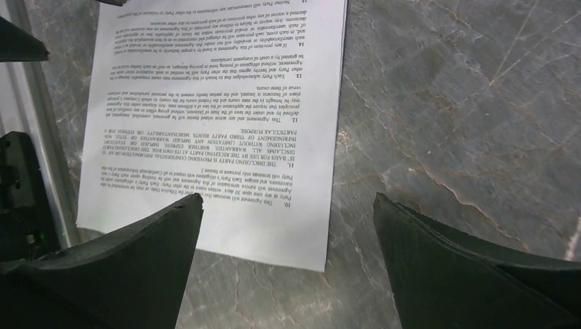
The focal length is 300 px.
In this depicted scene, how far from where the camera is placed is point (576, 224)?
152mm

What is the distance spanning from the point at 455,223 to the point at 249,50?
172 millimetres

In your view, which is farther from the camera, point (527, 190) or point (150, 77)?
point (150, 77)

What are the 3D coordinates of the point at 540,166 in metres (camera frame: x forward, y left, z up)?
(0.158, -0.135, -0.001)

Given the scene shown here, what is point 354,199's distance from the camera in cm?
18.5

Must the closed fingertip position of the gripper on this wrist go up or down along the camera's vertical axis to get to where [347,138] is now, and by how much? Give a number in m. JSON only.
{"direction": "up", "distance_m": 0.034}

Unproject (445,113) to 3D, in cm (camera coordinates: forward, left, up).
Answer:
(17.2, -9.1, 3.1)

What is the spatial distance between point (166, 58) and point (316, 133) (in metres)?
0.134

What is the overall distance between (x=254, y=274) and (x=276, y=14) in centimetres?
18.0

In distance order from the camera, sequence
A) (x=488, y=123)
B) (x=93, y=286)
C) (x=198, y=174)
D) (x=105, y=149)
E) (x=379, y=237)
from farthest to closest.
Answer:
(x=105, y=149), (x=198, y=174), (x=488, y=123), (x=379, y=237), (x=93, y=286)

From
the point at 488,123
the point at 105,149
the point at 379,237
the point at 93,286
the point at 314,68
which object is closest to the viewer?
the point at 93,286

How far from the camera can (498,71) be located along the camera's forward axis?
0.541 feet

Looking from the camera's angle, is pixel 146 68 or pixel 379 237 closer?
pixel 379 237

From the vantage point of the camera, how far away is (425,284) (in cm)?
9.3

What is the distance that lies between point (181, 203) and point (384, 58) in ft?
0.476

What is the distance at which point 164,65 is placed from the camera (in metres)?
0.228

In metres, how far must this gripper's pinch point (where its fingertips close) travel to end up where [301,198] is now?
0.044

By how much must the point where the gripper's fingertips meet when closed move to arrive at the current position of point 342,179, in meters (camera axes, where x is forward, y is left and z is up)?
(0.038, -0.035, 0.009)

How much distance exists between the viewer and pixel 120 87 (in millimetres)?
237

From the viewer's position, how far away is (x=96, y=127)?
0.803 feet

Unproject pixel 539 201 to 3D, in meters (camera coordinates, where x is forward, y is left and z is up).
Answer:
(0.157, -0.134, -0.019)

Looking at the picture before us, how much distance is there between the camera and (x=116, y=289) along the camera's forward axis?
7.7cm

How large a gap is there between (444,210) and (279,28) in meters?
0.157

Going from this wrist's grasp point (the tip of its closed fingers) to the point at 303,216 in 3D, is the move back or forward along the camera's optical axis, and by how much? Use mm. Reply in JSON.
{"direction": "forward", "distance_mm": 42}

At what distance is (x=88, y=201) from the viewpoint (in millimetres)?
245

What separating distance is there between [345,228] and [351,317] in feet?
0.179

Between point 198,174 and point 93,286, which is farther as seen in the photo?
point 198,174
